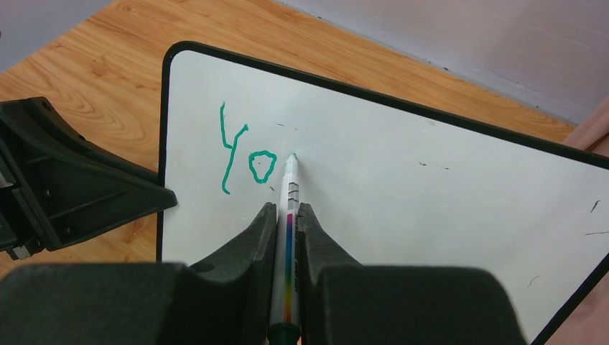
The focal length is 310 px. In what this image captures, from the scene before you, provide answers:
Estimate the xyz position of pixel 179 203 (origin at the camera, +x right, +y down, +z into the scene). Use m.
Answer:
(-0.097, 0.026, 0.243)

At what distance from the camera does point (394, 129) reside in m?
0.182

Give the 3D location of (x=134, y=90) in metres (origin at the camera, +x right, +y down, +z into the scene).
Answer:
(-0.230, -0.110, 0.422)

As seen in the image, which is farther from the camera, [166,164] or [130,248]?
[130,248]

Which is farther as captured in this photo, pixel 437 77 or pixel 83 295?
pixel 437 77

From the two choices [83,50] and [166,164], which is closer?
[166,164]

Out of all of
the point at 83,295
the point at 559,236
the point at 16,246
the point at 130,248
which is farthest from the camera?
the point at 130,248

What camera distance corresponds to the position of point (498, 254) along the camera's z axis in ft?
0.605

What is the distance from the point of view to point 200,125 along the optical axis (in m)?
0.211

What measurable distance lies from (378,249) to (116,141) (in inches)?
13.54

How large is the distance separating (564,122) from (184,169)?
49.5 centimetres

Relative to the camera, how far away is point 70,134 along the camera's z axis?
0.749 feet

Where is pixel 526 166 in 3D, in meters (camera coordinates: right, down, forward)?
(0.124, -0.002, 0.168)

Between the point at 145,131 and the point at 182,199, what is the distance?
7.79 inches

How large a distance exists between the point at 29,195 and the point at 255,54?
1.134ft

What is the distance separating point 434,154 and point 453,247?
0.200 feet

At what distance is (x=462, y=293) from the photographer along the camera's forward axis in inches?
1.28

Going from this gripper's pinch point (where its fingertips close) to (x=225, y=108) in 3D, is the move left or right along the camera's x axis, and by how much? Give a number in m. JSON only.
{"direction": "left", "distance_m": 0.045}

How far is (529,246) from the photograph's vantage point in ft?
0.582

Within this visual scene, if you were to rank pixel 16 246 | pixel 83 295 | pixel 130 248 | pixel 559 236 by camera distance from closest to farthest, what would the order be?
pixel 83 295, pixel 559 236, pixel 16 246, pixel 130 248

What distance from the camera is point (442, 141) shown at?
17.7cm

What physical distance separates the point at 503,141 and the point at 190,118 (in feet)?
0.633

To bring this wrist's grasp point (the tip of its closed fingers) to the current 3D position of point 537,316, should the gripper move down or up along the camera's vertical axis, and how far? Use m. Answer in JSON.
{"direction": "down", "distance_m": 0.073}

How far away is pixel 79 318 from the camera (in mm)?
31

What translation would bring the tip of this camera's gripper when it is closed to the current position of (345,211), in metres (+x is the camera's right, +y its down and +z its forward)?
(0.034, 0.007, 0.054)

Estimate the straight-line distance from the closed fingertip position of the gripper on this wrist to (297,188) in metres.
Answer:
0.020

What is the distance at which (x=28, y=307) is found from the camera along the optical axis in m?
0.031
